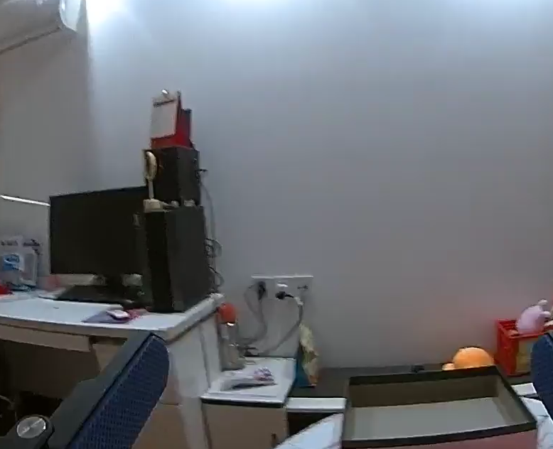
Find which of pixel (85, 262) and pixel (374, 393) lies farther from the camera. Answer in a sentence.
Pixel (85, 262) sits farther back.
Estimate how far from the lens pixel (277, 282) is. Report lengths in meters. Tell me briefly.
About 1.73 m from the camera.
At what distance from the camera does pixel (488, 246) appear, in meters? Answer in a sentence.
I'd estimate 1.55 m.
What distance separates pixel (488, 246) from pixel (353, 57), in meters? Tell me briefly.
Straight line: 0.92 m.
